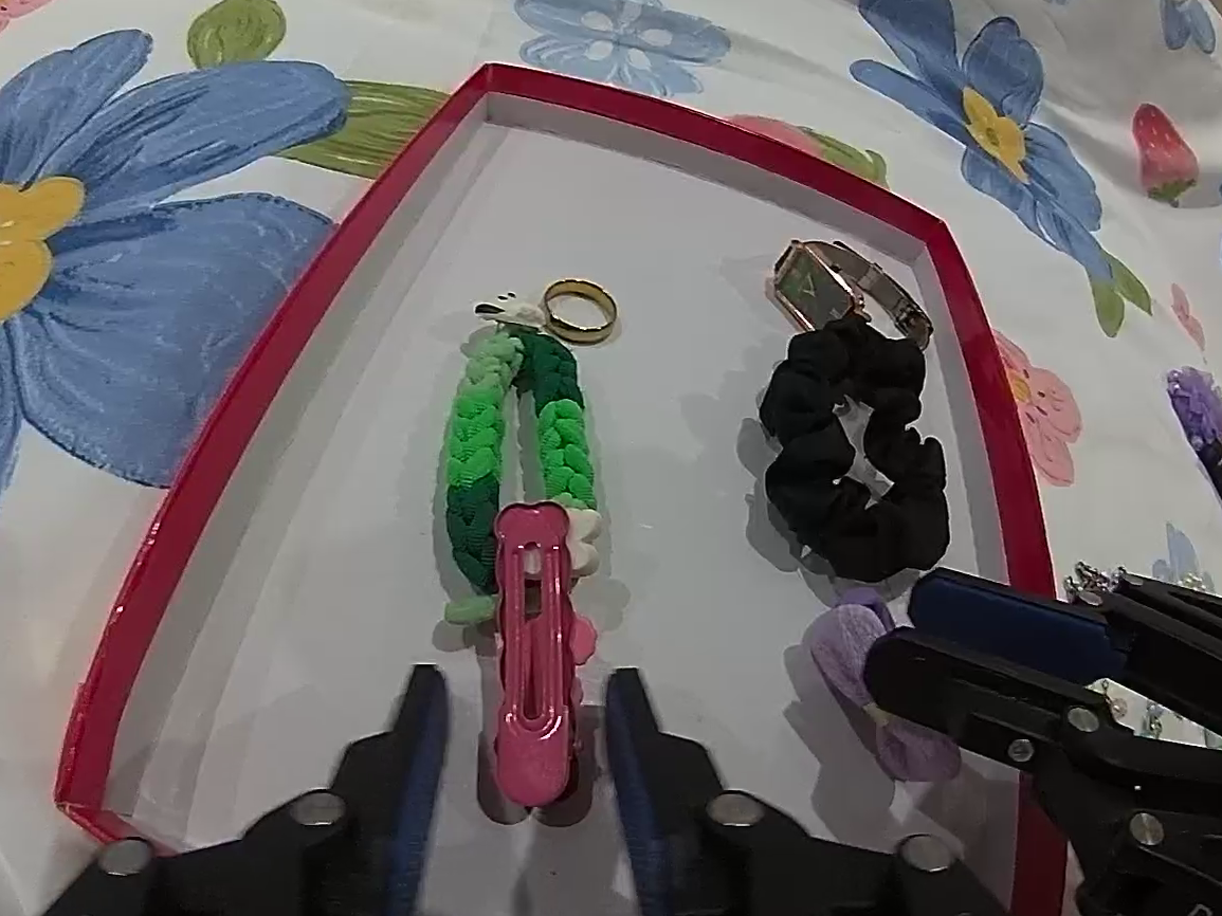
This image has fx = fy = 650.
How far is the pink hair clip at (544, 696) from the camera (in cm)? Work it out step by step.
Real span ≈ 5.9 cm
Endpoints: (543, 808), (547, 501)
Span in pixels = √((547 − 543)² + (808 − 501)²) = 307 px
Distance from the camera = focal length × real span ÷ span in pixels = 650 × 5.9 ÷ 307 = 12.5 cm
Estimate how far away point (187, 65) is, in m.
0.201
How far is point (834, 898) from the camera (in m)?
0.063
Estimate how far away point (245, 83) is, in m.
0.200
